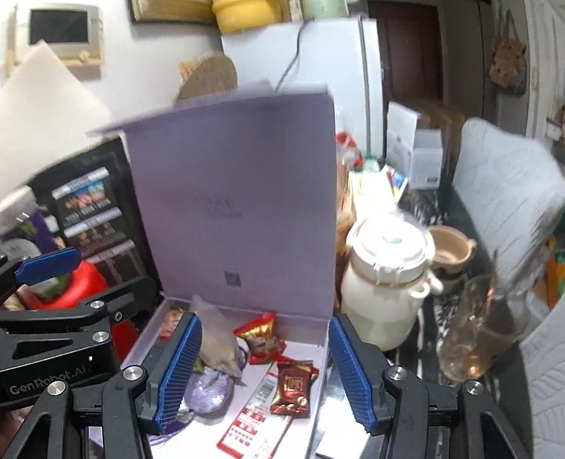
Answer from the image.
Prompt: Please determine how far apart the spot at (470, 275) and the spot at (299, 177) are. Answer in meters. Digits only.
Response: 0.37

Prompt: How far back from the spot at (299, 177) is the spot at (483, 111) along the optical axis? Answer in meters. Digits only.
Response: 1.87

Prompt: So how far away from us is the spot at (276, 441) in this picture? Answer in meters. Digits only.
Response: 0.22

